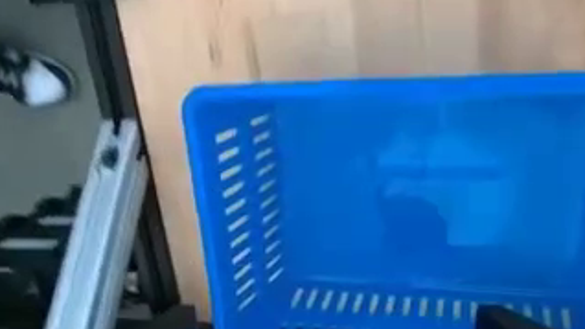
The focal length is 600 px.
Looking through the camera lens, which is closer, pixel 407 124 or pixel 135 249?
pixel 407 124

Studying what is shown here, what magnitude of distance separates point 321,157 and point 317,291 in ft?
0.204

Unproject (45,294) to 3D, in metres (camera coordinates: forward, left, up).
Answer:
(0.341, 0.144, -0.076)

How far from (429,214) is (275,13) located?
104 millimetres

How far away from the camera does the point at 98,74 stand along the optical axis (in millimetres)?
280

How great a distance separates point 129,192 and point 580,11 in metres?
0.200

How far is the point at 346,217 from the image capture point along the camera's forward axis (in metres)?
0.263

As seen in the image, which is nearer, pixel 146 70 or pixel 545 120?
pixel 545 120

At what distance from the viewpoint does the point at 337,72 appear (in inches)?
9.69

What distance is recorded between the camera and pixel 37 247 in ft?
1.272

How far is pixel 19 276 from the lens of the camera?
36.1 cm

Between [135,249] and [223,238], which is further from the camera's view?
[135,249]

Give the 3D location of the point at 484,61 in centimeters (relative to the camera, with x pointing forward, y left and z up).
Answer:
(22.8, -7.2, 3.8)

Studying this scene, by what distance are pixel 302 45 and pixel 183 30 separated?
0.174 feet

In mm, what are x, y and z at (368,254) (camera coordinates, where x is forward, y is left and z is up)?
(265, -34, -41)

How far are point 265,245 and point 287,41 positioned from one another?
8.6 centimetres

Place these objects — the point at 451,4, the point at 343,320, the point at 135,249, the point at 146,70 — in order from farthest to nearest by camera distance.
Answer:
the point at 135,249 > the point at 146,70 > the point at 343,320 > the point at 451,4

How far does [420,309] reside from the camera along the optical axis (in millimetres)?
253

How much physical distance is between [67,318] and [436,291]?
160 mm

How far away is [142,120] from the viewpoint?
0.280m

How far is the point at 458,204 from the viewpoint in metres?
0.246

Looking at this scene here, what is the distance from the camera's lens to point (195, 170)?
210 millimetres

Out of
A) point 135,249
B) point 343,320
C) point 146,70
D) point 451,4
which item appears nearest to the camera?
point 451,4
